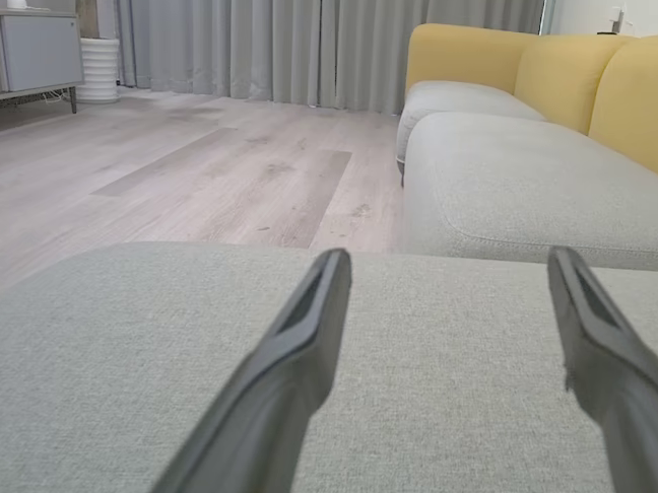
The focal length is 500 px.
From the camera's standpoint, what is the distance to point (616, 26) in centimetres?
198.9

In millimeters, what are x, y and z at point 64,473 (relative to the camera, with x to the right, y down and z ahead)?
(-115, 101, 252)

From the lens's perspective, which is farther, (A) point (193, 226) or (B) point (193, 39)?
(B) point (193, 39)

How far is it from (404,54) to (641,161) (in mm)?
2623

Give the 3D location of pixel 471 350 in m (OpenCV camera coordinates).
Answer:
(0.093, 0.069, 0.316)

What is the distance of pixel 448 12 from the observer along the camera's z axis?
10.919 ft

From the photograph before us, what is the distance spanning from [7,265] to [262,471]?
1.379 metres

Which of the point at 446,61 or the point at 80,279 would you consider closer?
the point at 80,279

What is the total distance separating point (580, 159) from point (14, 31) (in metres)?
2.440

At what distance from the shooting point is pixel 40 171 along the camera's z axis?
6.276 feet

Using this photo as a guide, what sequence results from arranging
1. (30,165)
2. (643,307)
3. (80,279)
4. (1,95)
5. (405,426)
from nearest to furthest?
(405,426)
(643,307)
(80,279)
(30,165)
(1,95)

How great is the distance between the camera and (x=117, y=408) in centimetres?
28.8

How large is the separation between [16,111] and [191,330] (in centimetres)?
298.7

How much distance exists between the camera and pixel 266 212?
1621mm

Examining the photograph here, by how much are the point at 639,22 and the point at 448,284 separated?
2.053 meters

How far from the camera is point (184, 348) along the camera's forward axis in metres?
0.335

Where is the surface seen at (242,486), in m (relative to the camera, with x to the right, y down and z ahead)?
(-0.010, 0.029, 0.063)

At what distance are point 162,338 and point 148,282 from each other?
9.3 centimetres

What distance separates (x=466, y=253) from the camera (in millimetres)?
638

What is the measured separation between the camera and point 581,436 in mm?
246

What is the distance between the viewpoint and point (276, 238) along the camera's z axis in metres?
1.426

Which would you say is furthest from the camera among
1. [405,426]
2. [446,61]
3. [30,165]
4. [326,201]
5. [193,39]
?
[193,39]

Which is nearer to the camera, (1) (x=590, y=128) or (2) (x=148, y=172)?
(1) (x=590, y=128)
